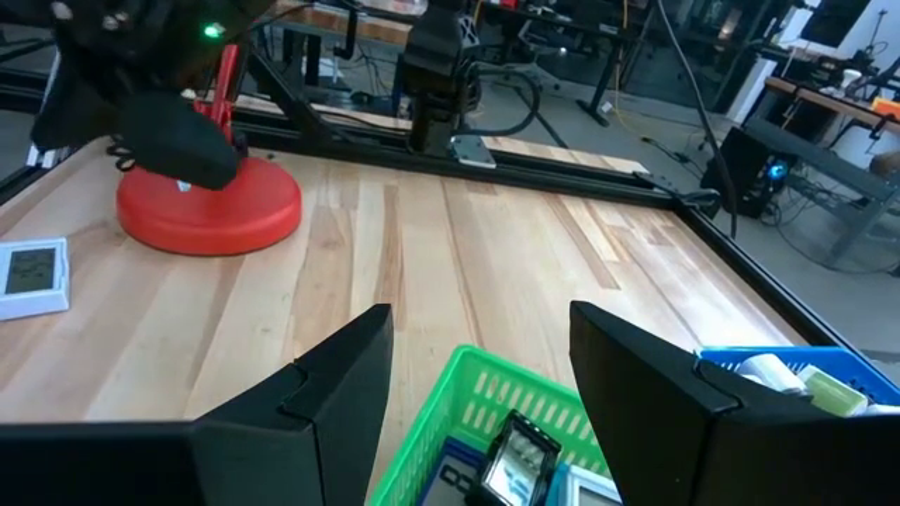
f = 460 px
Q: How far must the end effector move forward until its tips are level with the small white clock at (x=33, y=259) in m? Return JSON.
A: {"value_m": 0.182}
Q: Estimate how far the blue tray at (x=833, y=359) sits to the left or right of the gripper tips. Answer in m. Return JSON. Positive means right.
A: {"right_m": 0.282}
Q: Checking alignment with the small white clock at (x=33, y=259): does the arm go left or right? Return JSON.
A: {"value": "left"}
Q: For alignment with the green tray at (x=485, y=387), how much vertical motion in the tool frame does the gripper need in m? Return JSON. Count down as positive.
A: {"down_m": 0.111}
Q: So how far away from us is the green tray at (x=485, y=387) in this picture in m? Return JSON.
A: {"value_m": 0.263}
